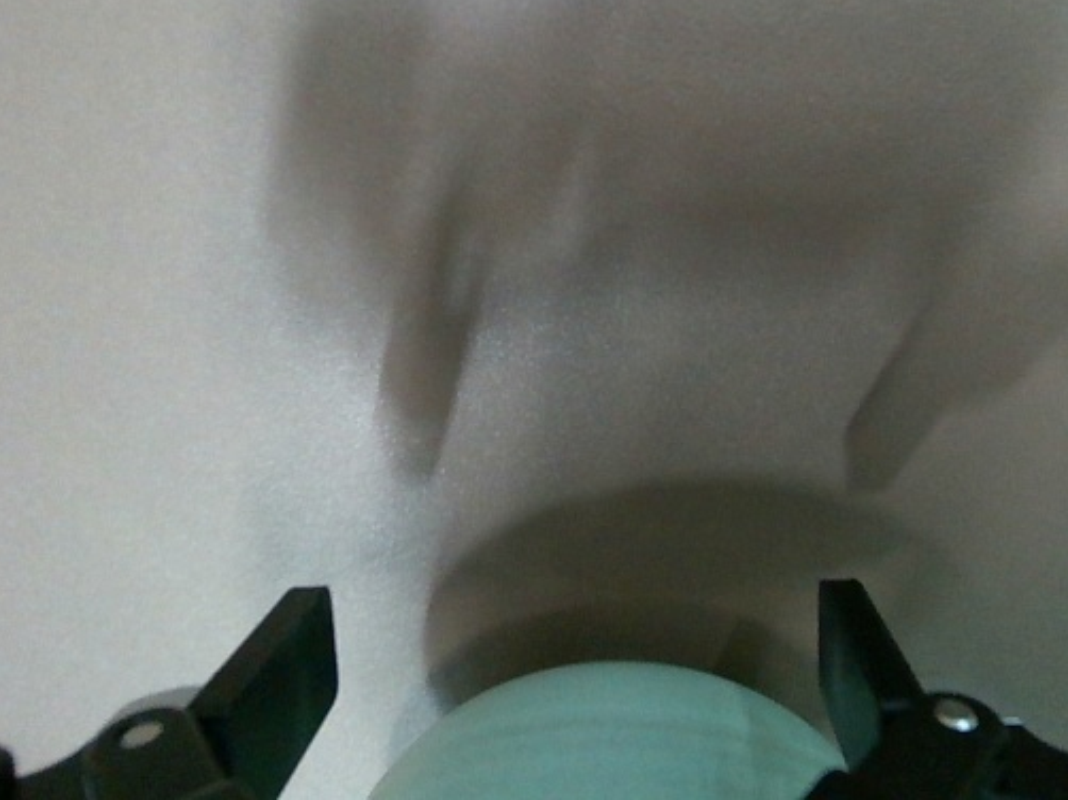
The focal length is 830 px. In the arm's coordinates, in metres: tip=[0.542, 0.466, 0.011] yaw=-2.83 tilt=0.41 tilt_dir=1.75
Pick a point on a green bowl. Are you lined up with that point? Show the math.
Green bowl: pixel (609, 737)
Where the gripper would land: (586, 542)
Error right in the picture ≈ 0.007 m
Error up in the picture ≈ -0.010 m
Picture right, in the arm's axes = (cos(yaw), sin(yaw)) = (cos(-2.83), sin(-2.83)) = (-0.952, -0.307)
Picture up, in the arm's axes = (-sin(yaw), cos(yaw)) = (0.307, -0.952)
Move = error right × picture right + error up × picture up = 0.007 × (-0.952, -0.307) + (-0.010) × (0.307, -0.952) = (-0.010, 0.007) m
Target = tip + move = (0.542, 0.466) + (-0.010, 0.007) = (0.532, 0.473) m
Length of the move = √((-0.010)² + 0.007²) = 0.012 m
Lined up (within 0.02 m)? 0.012 < 0.02, so yes
